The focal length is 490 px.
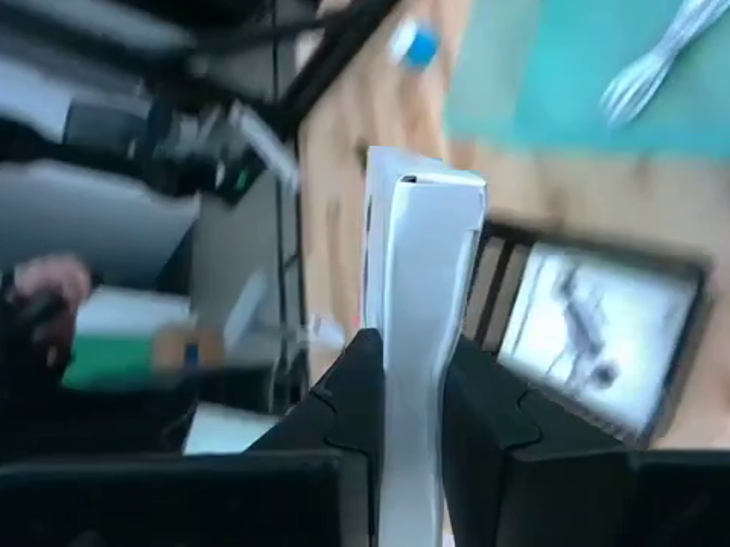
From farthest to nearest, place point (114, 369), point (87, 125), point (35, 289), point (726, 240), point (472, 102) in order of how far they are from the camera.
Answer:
point (87, 125) → point (114, 369) → point (35, 289) → point (472, 102) → point (726, 240)

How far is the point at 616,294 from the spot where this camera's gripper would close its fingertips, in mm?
237

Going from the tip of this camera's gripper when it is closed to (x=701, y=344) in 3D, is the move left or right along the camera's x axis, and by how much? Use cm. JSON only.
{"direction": "right", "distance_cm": 17.7}

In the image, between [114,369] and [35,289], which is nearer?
[35,289]

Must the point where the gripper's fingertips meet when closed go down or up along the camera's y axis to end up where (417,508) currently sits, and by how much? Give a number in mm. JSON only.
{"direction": "down", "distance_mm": 27}

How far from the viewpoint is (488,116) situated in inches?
16.75

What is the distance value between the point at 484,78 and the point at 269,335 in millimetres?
1216

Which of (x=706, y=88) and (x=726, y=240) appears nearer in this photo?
(x=726, y=240)

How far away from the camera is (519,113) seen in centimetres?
41.5

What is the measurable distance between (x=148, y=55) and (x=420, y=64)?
36.6 centimetres

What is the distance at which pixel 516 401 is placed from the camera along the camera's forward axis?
0.072 meters

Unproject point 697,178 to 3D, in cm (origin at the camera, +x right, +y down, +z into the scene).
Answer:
(19.7, -5.6, 29.0)

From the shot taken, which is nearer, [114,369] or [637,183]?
[637,183]

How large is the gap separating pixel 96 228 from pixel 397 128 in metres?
4.337

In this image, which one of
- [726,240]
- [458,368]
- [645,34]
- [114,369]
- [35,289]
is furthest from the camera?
[114,369]

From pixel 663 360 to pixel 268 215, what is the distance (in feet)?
10.077

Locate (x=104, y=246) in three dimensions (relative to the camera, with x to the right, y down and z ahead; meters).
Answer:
(-2.314, -0.236, 4.364)

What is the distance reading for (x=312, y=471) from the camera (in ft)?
0.114

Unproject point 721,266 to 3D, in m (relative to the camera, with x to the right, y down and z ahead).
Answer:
(0.198, -0.004, 0.272)

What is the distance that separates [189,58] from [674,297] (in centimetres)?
63.5

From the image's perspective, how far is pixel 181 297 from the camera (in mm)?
4377

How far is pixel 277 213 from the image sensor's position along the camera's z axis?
3073mm

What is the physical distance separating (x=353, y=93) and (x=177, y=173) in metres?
0.389

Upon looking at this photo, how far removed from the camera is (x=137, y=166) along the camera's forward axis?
2.735ft

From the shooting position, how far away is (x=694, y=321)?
0.250 m

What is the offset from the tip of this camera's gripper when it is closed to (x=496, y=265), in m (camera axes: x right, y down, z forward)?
(0.087, -0.024, 0.258)

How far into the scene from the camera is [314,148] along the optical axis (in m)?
0.737
